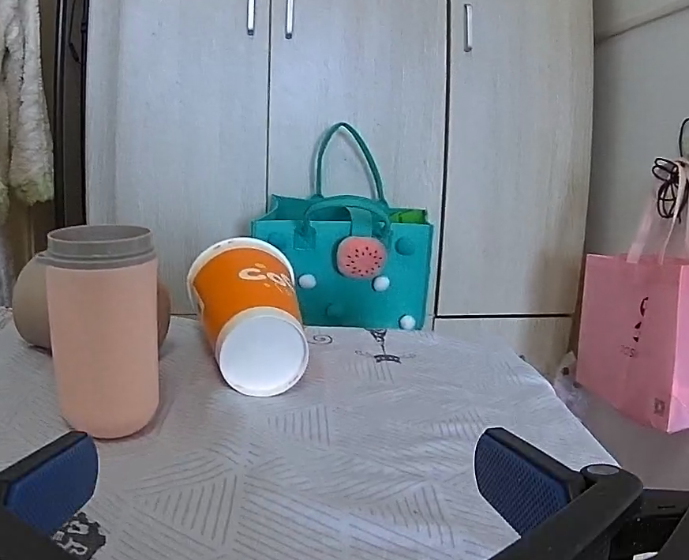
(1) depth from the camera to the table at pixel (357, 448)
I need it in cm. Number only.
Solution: 31.8
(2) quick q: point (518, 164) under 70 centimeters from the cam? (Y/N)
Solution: N
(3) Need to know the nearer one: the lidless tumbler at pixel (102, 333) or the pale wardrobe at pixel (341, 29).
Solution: lidless tumbler
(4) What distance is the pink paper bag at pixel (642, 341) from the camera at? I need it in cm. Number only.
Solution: 88.7
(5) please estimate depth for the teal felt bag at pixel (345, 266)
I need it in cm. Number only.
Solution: 92.7
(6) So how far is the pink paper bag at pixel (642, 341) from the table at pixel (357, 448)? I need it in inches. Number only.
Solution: 29.6
